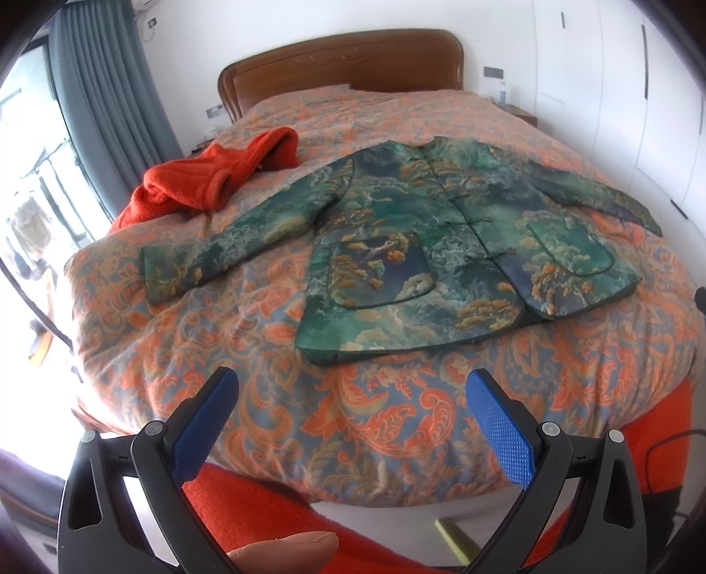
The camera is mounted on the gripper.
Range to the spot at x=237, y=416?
27.7 centimeters
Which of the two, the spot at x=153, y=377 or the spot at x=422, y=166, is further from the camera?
the spot at x=422, y=166
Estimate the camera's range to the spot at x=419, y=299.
32.4 centimeters
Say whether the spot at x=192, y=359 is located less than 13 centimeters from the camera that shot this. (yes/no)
no
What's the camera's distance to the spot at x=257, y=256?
47.1 centimeters
